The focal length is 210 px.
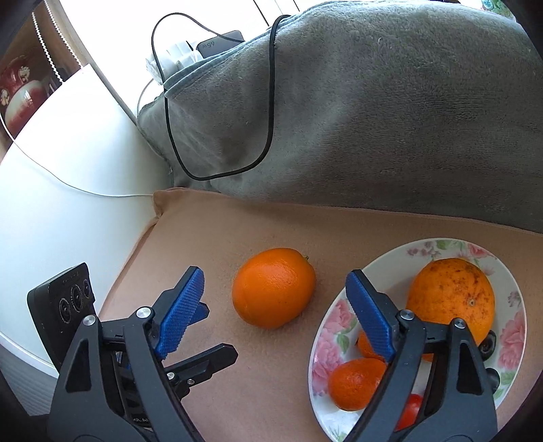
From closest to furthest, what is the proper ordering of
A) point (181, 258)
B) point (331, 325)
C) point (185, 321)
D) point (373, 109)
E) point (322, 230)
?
1. point (185, 321)
2. point (373, 109)
3. point (331, 325)
4. point (322, 230)
5. point (181, 258)

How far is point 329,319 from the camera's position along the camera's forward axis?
13.6cm

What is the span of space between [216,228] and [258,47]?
0.247 m

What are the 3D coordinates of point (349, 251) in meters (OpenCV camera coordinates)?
(0.073, 0.035, 0.188)

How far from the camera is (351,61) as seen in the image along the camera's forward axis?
9.1 cm

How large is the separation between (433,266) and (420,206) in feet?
0.241

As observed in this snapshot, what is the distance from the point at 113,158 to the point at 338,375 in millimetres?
469

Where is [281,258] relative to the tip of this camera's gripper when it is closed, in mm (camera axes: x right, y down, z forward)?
(6, -2, 34)

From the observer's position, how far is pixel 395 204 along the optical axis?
16.8 cm

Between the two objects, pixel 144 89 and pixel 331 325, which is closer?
pixel 331 325

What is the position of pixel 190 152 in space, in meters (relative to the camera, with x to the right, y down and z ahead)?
(-0.136, -0.103, 0.316)

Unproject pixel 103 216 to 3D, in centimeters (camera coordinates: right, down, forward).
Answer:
(-33.8, 0.2, 31.8)

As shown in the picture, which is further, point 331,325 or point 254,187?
point 254,187

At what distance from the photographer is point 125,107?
303 mm

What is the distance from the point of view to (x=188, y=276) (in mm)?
97

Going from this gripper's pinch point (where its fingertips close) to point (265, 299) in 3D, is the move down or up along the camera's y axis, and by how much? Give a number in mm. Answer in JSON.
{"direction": "down", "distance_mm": 26}

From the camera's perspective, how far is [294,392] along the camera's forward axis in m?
0.129

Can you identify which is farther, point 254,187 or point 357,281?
point 254,187

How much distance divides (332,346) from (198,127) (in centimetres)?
24.4

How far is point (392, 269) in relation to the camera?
0.461ft

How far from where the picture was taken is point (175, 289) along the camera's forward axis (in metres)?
0.087

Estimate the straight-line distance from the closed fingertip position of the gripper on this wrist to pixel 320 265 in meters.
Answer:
0.083

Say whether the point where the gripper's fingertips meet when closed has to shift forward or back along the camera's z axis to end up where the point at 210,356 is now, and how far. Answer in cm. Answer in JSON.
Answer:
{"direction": "back", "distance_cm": 2.0}

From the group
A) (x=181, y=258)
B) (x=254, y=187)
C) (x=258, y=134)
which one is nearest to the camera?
(x=258, y=134)

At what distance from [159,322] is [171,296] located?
0.018m

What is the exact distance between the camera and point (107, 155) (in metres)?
0.304

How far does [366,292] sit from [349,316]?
0.068 metres
